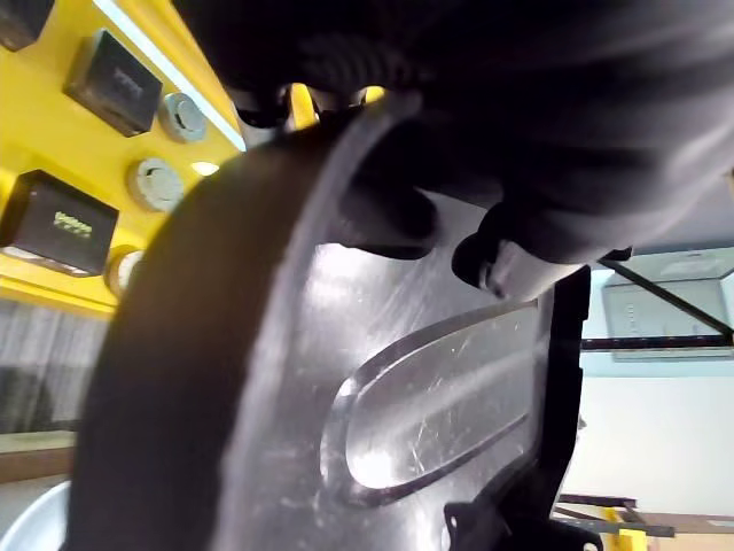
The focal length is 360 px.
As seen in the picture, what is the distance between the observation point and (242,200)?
8.4 centimetres

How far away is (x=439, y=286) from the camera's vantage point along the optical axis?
16.5cm

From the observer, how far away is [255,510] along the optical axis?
0.363 feet

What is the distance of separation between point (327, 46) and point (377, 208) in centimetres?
4.2

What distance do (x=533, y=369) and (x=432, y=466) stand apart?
0.115 meters

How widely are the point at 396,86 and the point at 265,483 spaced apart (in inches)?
4.76

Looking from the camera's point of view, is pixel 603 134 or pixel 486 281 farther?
pixel 486 281

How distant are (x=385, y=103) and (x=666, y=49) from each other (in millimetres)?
46

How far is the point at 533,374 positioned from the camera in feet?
0.886

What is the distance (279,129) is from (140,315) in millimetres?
65

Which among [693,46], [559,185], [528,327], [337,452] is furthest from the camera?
[528,327]

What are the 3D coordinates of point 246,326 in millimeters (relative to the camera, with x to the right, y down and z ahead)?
(-31, 7, 85)

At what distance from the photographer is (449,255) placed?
0.503 ft

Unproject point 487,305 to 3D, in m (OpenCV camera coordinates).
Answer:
(0.063, 0.006, 0.201)

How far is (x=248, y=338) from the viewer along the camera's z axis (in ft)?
0.301

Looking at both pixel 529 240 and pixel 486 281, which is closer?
pixel 529 240

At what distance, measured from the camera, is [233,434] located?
106mm

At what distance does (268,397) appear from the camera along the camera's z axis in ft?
0.369

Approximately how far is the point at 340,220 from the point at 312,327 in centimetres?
4.8

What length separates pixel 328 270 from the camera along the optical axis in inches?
4.55

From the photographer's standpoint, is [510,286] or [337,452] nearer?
[510,286]

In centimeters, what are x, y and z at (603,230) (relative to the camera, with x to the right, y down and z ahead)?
(4.4, -1.2, 6.9)

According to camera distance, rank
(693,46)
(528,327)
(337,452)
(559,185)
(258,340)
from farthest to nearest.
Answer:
(528,327) > (337,452) > (258,340) > (559,185) > (693,46)
